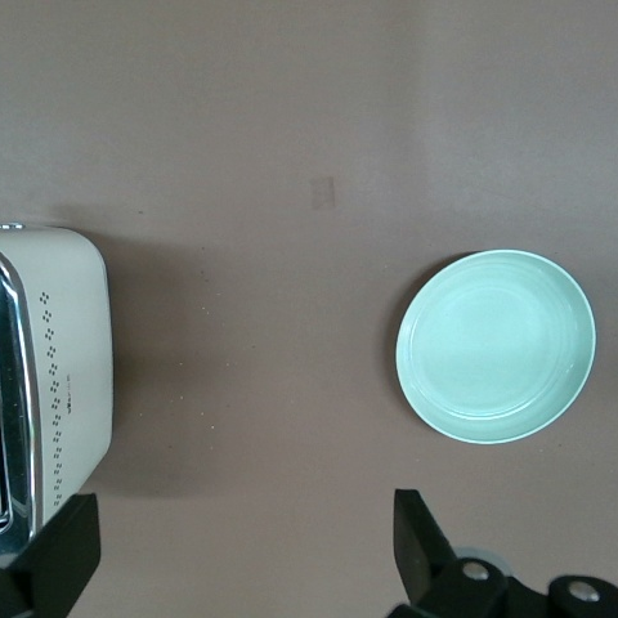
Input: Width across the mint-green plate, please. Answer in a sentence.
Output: I'd put it at 20.0cm.
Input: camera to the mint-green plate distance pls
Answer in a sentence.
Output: The depth is 50.8cm.
